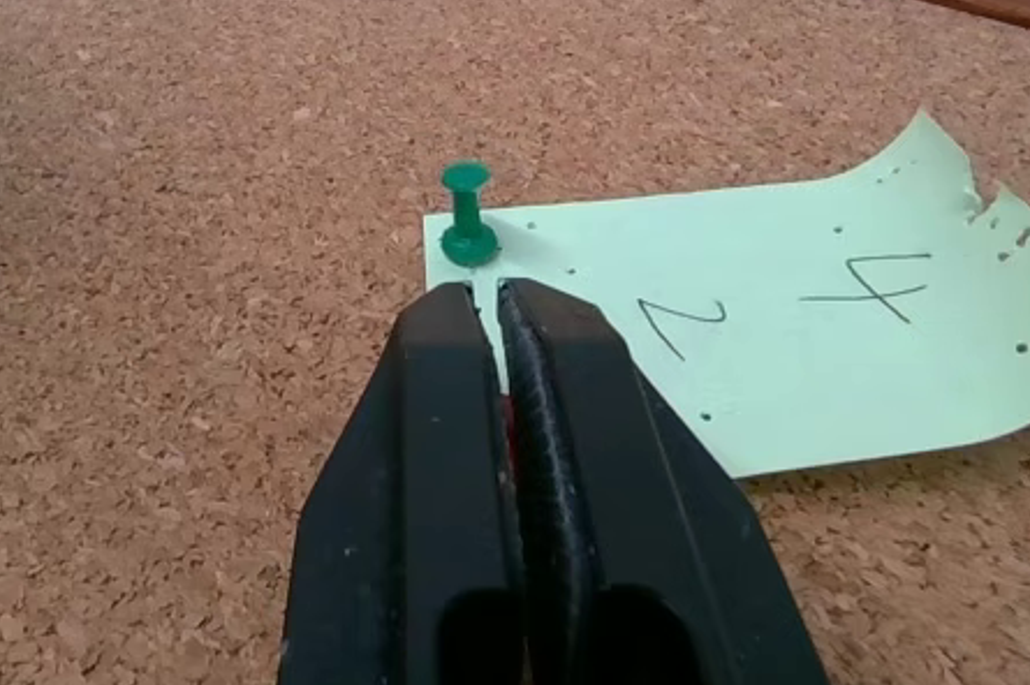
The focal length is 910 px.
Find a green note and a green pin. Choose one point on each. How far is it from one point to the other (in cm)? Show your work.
Green note: pixel (857, 315), depth: about 11.3 cm
Green pin: pixel (471, 241), depth: about 12.6 cm
Gap across the image: about 4.9 cm
Depth gap = 12.6 - 11.3 = 1.3 cm
Total distance = sqrt(gap across the image^2 + depth gap^2) = sqrt(4.9^2 + 1.3^2) = 5.1 cm
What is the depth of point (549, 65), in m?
0.16
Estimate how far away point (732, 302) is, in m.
0.12
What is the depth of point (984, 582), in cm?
8.8
